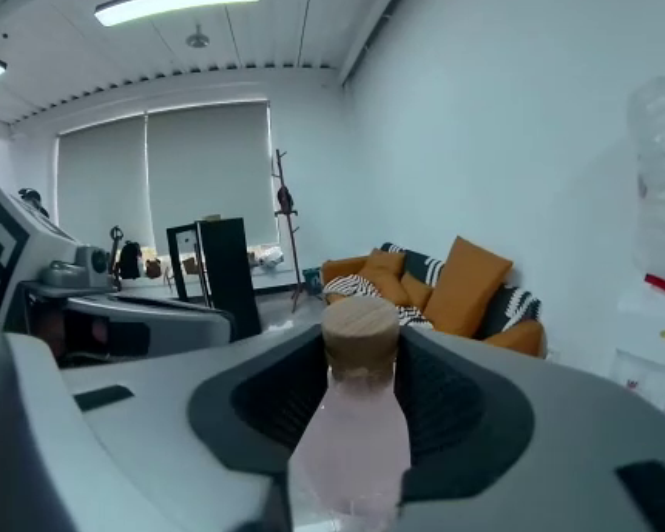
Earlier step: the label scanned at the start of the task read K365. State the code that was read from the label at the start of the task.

The label read K365.

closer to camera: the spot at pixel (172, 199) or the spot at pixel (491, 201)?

Depth-wise, of the spot at pixel (172, 199) and the spot at pixel (491, 201), the nearer is the spot at pixel (491, 201).

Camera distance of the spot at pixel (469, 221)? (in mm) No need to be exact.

In camera coordinates, the spot at pixel (469, 221) has a depth of 1102 mm.

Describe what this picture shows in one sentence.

A wide-angle view of a white-walled room shows a clear bottle with a wooden stopper close to the camera in a grey and black gripper, with a sofa, a coat stand and covered windows behind it.

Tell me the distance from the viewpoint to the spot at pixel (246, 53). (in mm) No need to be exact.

The scene depth at the spot at pixel (246, 53) is 1884 mm.

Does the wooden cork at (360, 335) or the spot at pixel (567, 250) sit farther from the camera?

Between the wooden cork at (360, 335) and the spot at pixel (567, 250), the greater distance from the camera belongs to the spot at pixel (567, 250).

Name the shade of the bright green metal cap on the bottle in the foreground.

The bottle's stopper isn't green metal; it is light brown and looks like wood or cork.

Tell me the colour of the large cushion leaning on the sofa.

The large cushion is an orange-brown colour.

